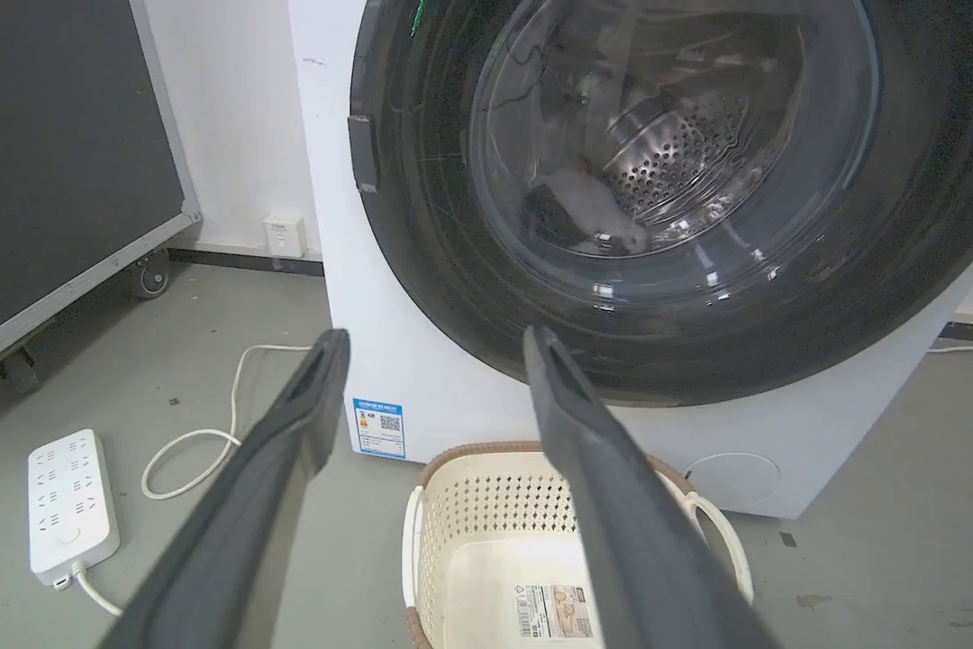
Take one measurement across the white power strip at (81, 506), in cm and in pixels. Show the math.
True span ≈ 11.1 cm
Endpoints: (28, 517), (112, 501)
Span in the image = √((112 − 28)² + (517 − 501)²) = 86 px
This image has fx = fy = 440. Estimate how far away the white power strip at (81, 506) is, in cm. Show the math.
Depth = focal length × true span / span in the image = 440 × 11.1 / 86 = 56.8 cm
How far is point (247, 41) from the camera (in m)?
0.889
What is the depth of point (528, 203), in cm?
43.3
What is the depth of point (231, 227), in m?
1.157
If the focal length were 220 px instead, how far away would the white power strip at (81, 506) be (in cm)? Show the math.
Depth = focal length × true span / span in the image = 220 × 11.1 / 86 = 28.4 cm
